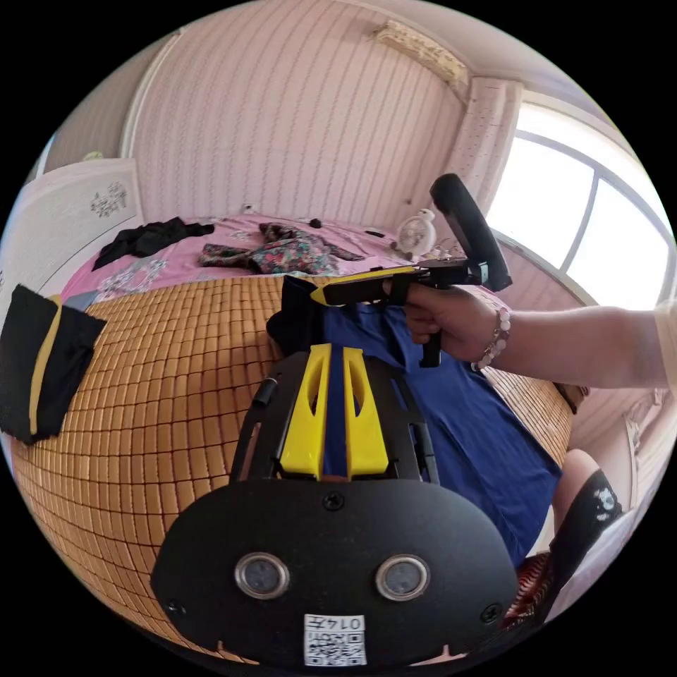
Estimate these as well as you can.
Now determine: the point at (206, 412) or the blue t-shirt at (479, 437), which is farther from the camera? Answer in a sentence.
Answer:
Between the point at (206, 412) and the blue t-shirt at (479, 437), the greater distance from the camera belongs to the blue t-shirt at (479, 437).
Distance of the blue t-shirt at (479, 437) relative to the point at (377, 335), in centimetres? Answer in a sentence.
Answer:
A straight line from the point at (377, 335) to the blue t-shirt at (479, 437) would be 29.2 cm long.
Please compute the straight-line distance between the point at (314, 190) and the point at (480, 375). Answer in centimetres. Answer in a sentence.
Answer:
The point at (314, 190) and the point at (480, 375) are 165.7 cm apart.
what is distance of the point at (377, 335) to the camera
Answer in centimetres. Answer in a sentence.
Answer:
The point at (377, 335) has a depth from the camera of 42.8 cm.
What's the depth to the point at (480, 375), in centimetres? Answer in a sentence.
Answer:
The point at (480, 375) sits 40.9 cm from the camera.
